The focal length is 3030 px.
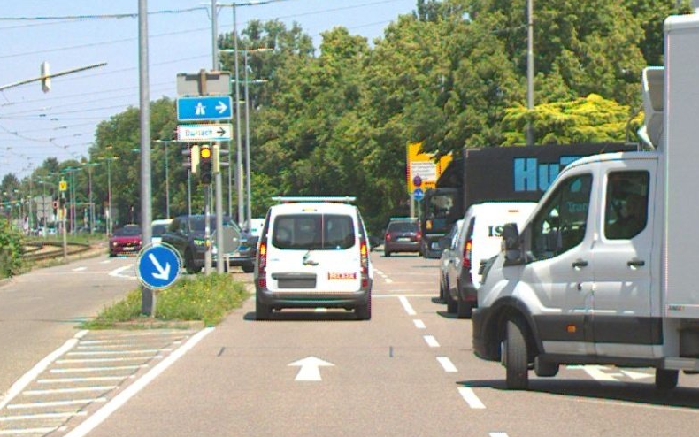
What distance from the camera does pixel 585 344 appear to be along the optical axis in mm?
27249

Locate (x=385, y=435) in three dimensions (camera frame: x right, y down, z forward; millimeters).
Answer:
(256, 1559, 21877)

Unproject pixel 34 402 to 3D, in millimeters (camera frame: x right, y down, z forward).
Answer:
(-2627, 1530, 25288)

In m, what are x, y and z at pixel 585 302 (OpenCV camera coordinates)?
(2.12, 0.75, 27.19)

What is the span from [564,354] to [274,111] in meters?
39.2

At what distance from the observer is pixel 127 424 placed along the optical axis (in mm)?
22799

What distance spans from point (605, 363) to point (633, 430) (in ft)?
14.6

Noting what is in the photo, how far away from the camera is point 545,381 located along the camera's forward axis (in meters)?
27.6

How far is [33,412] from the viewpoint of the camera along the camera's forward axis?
23994 mm

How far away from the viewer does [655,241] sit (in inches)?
1040

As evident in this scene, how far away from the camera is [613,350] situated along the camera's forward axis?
26844 millimetres

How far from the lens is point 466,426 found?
22823mm

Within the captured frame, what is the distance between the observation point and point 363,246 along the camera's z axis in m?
45.3

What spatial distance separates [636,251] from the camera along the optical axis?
26.5 meters
